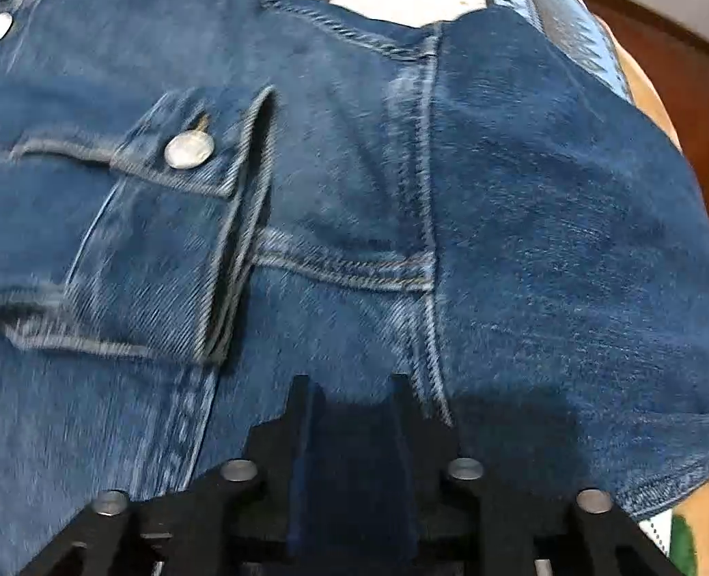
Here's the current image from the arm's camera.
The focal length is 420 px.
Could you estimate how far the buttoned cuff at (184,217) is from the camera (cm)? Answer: about 12cm
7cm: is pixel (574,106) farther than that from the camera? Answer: yes
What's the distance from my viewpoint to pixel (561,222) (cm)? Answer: about 12cm
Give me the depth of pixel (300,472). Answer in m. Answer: about 0.08m
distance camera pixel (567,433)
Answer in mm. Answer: about 107mm
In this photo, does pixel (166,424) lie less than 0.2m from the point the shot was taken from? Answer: yes
